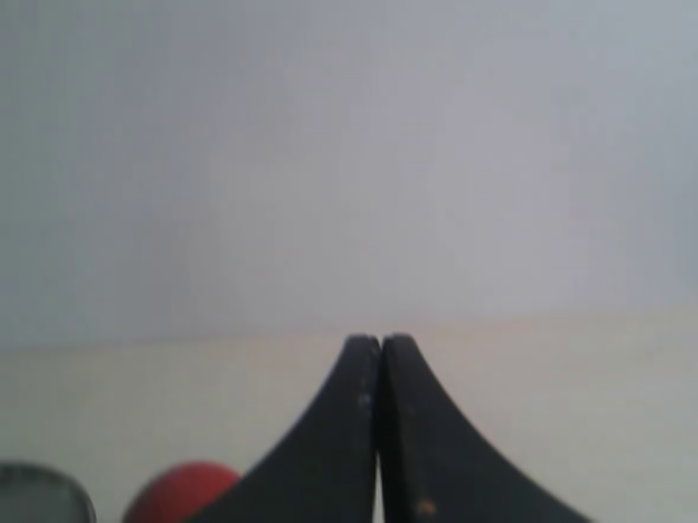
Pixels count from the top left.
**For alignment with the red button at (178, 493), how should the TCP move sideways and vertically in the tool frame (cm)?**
left: 11.9 centimeters and down: 21.2 centimeters

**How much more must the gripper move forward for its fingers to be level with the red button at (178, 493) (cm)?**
17.9 centimeters

